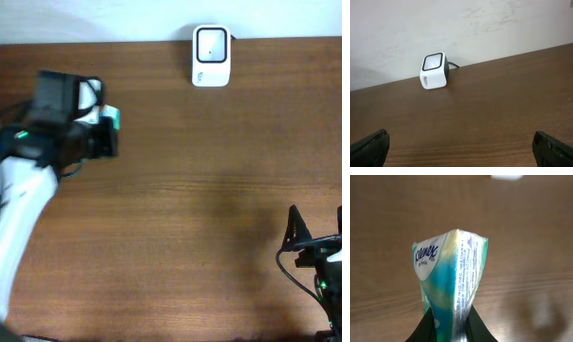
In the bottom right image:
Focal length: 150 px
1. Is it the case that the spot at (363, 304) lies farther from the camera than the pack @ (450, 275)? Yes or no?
Yes.
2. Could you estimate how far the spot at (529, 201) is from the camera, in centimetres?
38.0 cm.
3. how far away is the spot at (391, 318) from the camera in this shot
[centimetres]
26.1 cm.
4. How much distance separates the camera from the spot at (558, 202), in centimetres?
40.9 cm.
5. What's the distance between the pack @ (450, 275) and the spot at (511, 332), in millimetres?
323 mm.
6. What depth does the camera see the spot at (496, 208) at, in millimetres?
349 mm.
